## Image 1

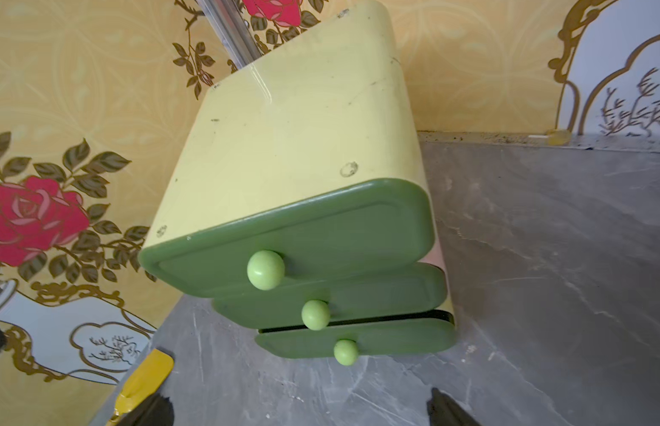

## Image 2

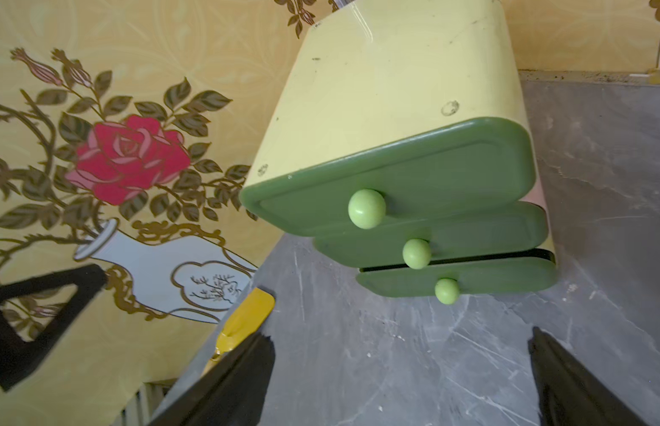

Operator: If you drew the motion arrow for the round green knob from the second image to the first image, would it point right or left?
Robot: left
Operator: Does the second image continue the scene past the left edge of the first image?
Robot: yes
